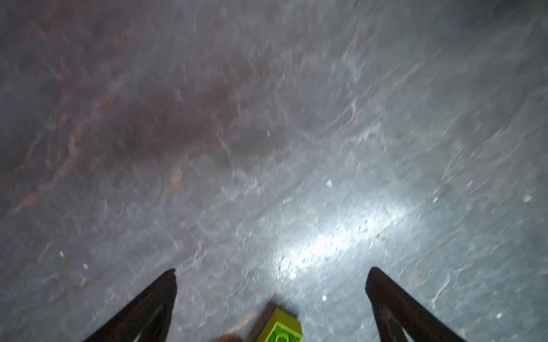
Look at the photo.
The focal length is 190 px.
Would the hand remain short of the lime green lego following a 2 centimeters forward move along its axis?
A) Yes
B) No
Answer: A
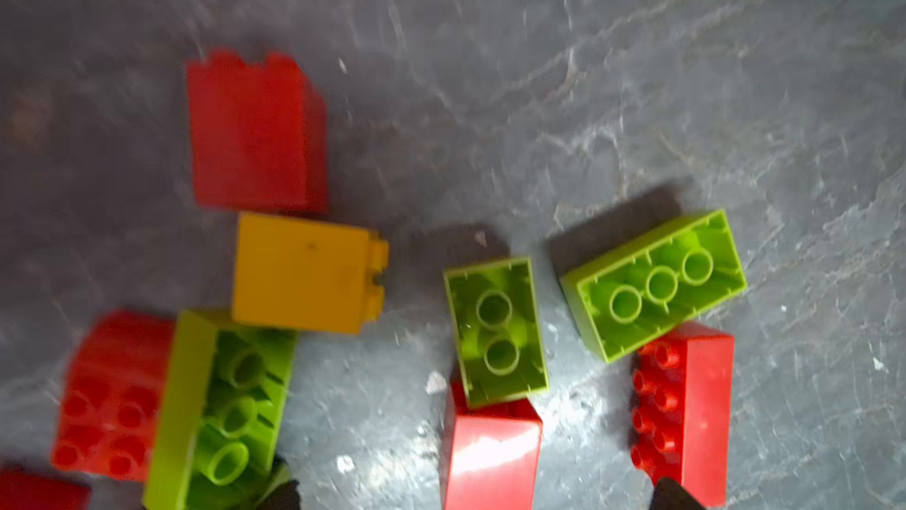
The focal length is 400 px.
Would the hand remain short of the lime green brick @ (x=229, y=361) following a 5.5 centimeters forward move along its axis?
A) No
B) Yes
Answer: A
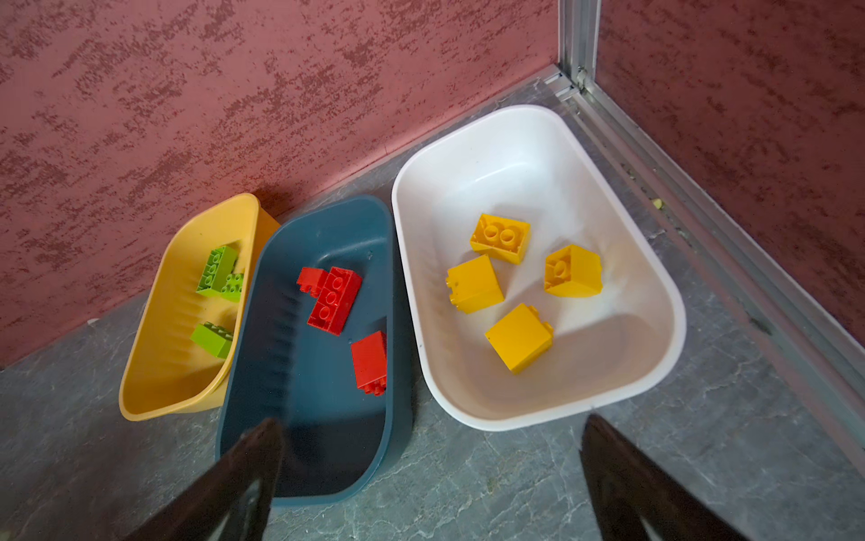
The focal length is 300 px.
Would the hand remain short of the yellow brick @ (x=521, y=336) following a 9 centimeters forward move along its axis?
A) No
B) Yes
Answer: B
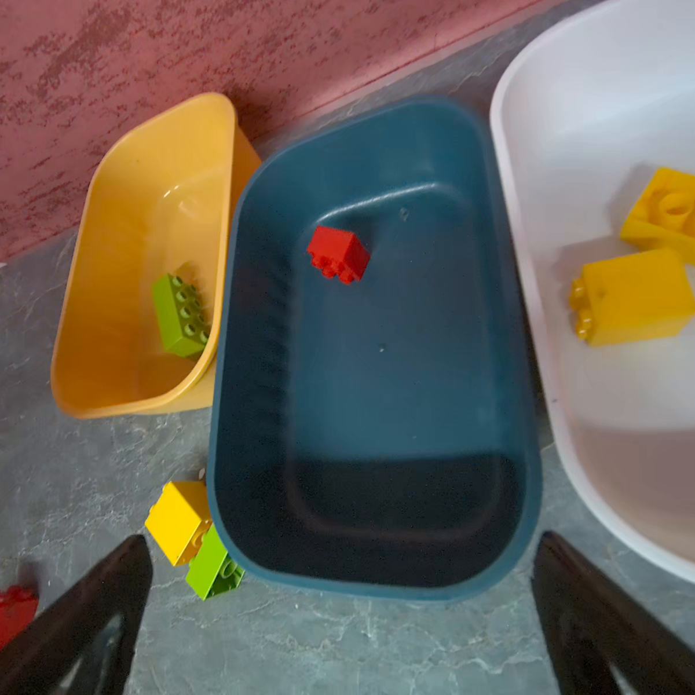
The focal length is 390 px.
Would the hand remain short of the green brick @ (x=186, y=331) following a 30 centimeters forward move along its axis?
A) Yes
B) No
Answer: B
